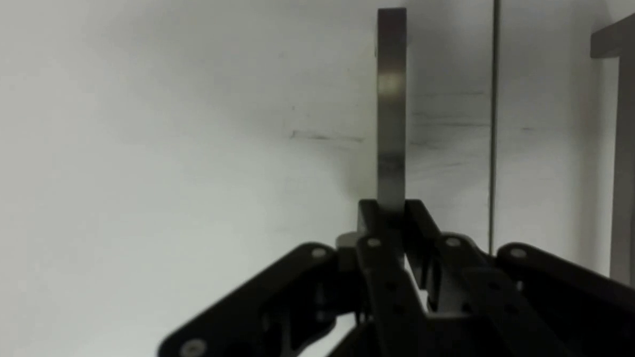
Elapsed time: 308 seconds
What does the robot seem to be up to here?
It seems to be gripping or reaching for a metal handle.
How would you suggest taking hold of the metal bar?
Grip it from both sides, gently.
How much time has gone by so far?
308 seconds
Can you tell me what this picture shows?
A black gripper is up against a flat metal bar on a scuffed white surface, with a dark narrow gap running alongside it.
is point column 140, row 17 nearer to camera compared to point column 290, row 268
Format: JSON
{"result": false}
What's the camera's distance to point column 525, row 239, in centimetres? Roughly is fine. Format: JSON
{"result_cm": 20}
